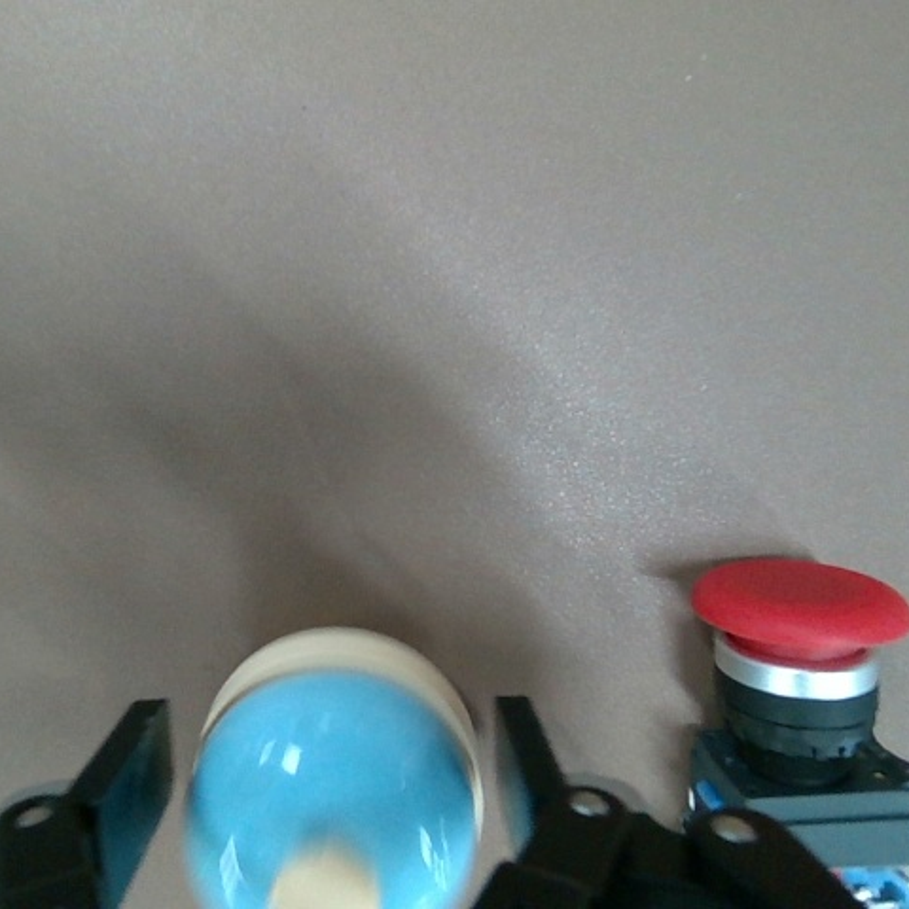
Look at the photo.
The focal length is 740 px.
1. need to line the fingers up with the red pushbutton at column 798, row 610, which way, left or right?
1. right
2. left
1. right
